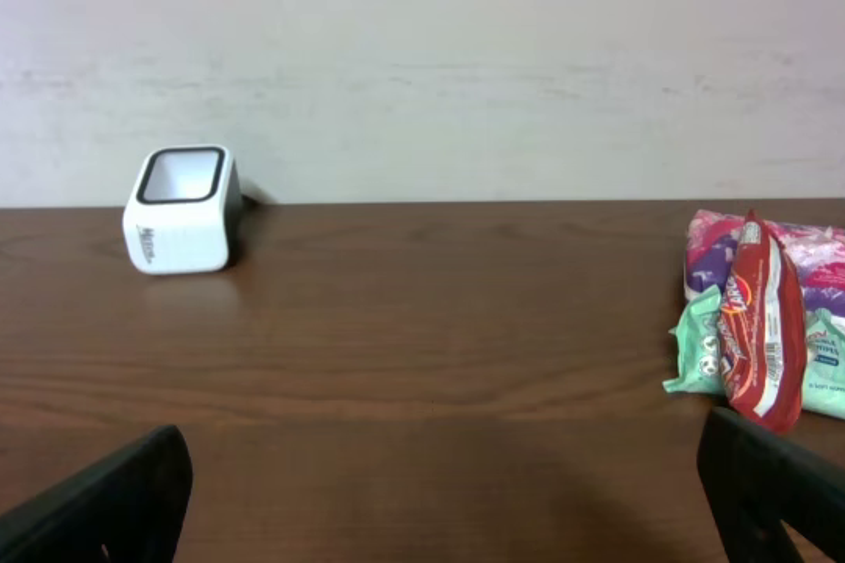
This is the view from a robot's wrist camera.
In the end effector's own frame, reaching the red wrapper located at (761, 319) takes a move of 19.8 cm right, 7.8 cm down and 19.7 cm forward.
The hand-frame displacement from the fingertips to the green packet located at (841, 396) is 24.7 cm right, 12.0 cm down and 17.8 cm forward.
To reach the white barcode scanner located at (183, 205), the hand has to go left.
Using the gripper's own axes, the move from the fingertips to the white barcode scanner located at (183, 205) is 22.1 cm left, 5.4 cm down and 35.8 cm forward.
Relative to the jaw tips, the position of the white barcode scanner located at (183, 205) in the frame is higher.
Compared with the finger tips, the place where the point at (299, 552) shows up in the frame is lower.
